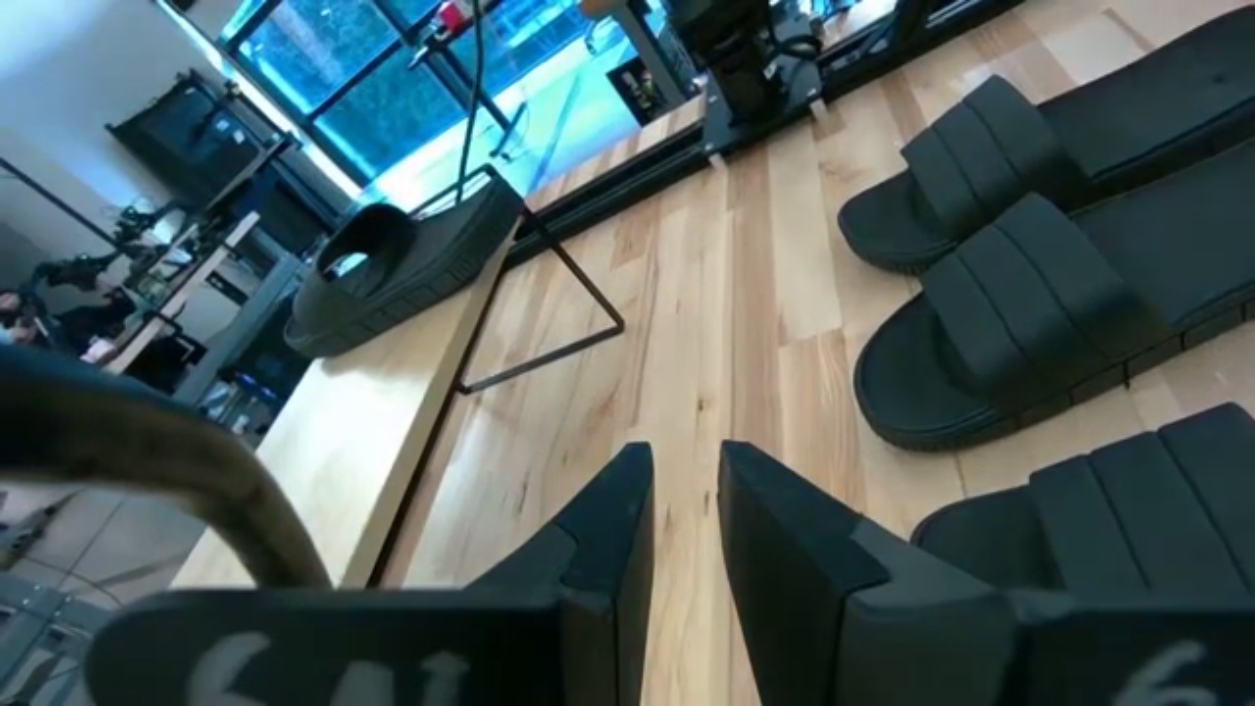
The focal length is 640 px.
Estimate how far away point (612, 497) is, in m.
0.080
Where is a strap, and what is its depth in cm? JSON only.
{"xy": [1034, 153], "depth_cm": 32.9}
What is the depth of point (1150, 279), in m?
0.281
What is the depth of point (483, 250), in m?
0.394
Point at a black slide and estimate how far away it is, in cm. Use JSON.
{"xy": [1065, 301], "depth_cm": 26.1}
